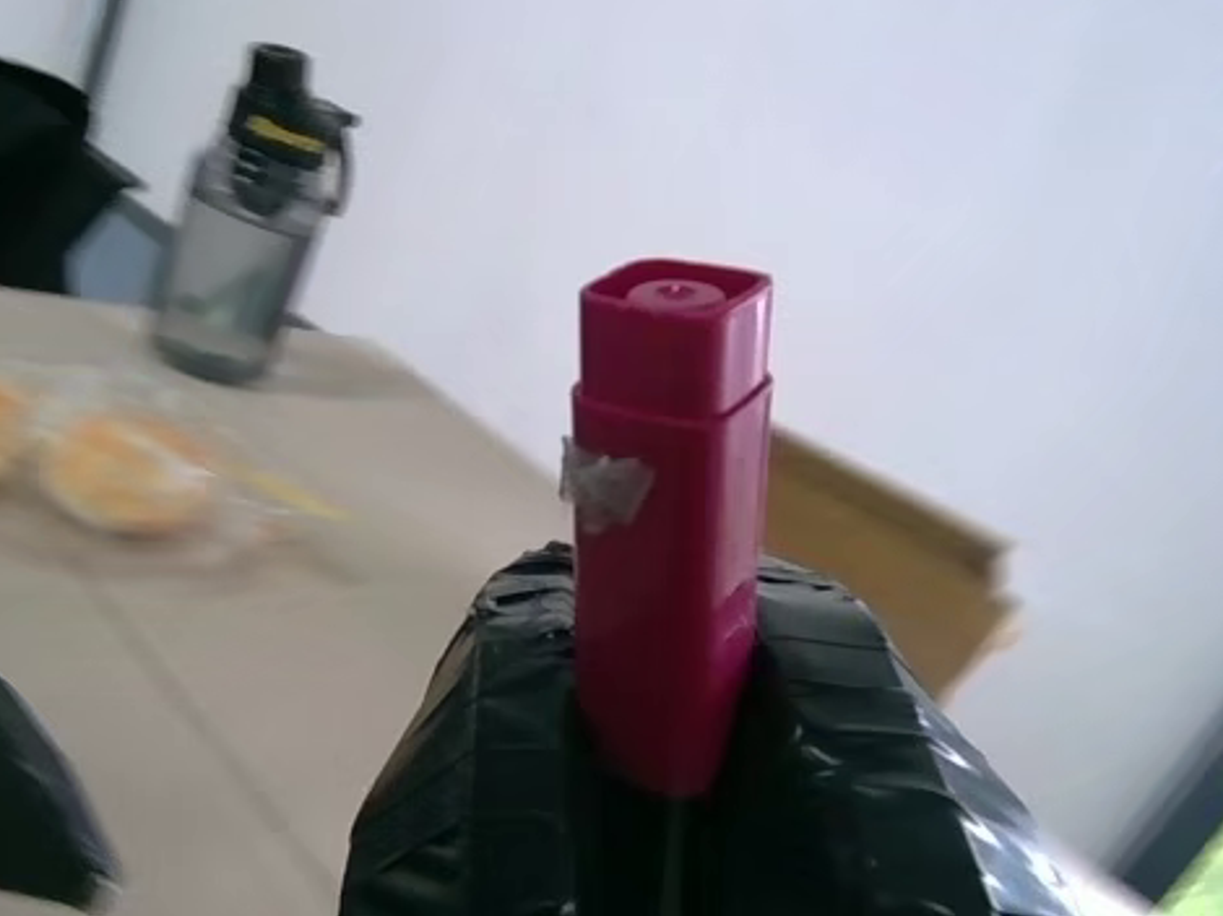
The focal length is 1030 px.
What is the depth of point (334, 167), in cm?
63.5
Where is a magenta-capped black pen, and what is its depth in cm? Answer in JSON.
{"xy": [672, 526], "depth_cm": 6.0}
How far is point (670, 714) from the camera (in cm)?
6.5
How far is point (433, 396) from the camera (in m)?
0.807
